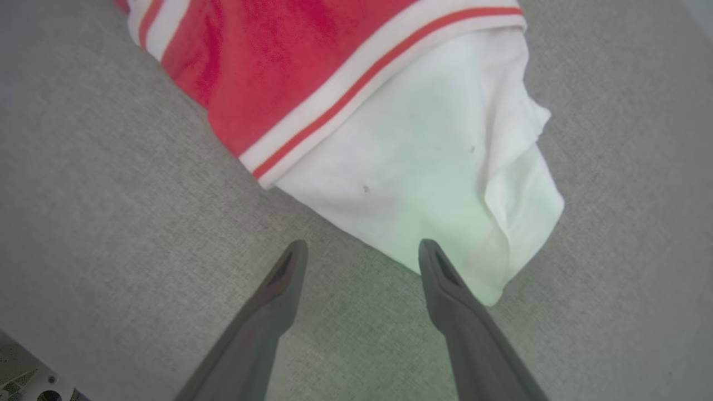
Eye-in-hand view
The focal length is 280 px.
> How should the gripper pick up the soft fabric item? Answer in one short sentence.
Pinch a raised fold of the fabric gently and lift it slowly so it doesn't slip or snag.
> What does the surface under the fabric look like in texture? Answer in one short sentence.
It is grey with a fine, speckled, woven-looking texture.
> Looking at this photo, what's the depth of the garment at pixel column 312, row 72 (inches)? Reply in plain English.
Close to 4.5 inches.
> Compute the norm of the vector from the garment at pixel column 312, row 72 to the spot at column 232, row 346. (Unit: inches) Reply in plain English.
Close to 4.0 inches.
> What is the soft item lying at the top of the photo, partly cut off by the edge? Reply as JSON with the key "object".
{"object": "garment"}
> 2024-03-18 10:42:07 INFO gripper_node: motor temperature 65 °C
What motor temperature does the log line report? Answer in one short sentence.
The log reports a motor temperature of 65 °C.
> Check whether the distance from the camera to the spot at column 232, row 346 exceeds 4 inches.
no
> 2 inches: is the spot at column 98, row 63 farther than that from the camera?
yes
